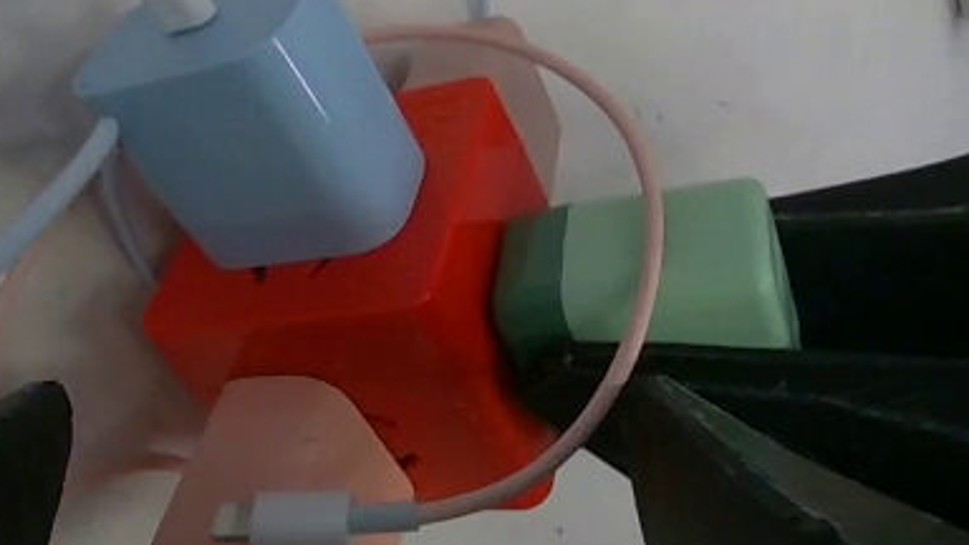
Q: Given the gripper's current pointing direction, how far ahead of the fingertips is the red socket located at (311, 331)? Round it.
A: 0.01 meters.
